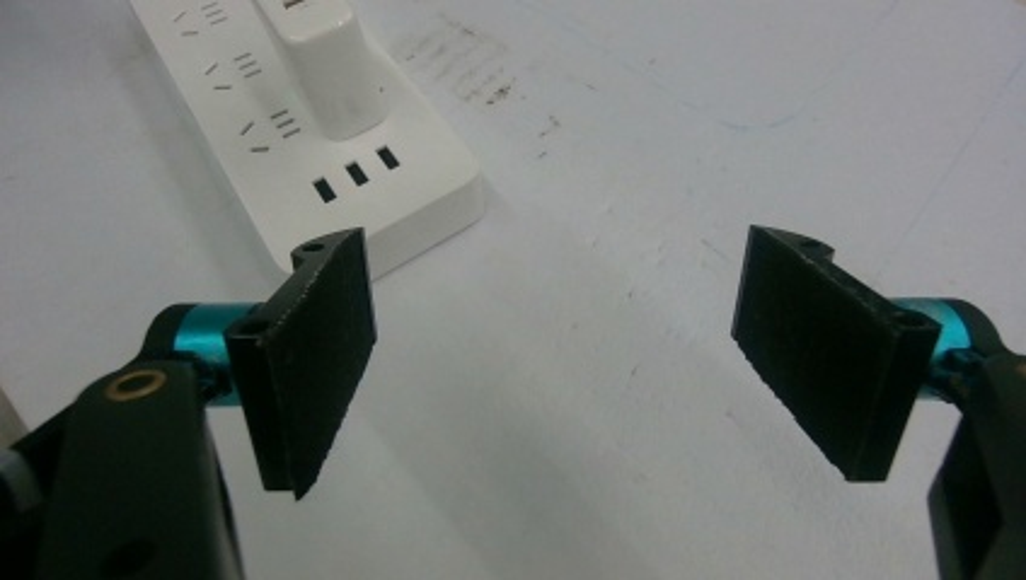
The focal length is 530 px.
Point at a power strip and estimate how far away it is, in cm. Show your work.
Pixel: (339, 153)
Opposite edges: (218, 159), (393, 60)
Size in the image = √((393 − 218)² + (159 − 60)²) = 201 px
Real size ≈ 8.5 cm
Depth = focal length × real size ÷ size in the image = 530 × 8.5 ÷ 201 = 22.4 cm
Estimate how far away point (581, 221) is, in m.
0.23
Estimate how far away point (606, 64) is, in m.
0.28
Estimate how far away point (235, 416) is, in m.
0.19
